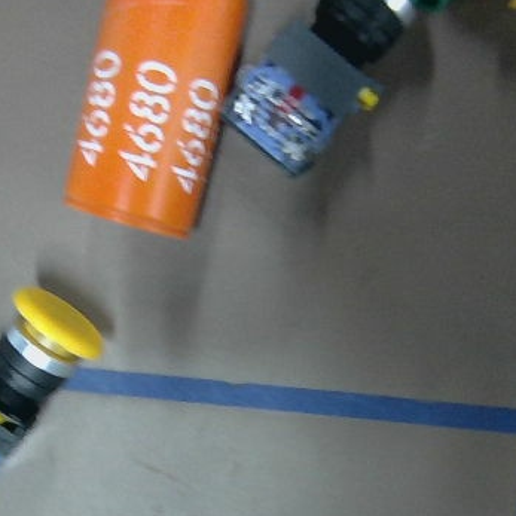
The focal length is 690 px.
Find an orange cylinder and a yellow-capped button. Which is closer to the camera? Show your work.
Orange cylinder: at (165, 52), depth ≈ 20.8 cm
Yellow-capped button: at (49, 315), depth ≈ 24.6 cm
Comparison: 20.8 < 24.6
Closer to the camera: orange cylinder
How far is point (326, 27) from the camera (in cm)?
22.1
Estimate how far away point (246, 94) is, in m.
0.22
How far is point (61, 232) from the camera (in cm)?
26.8
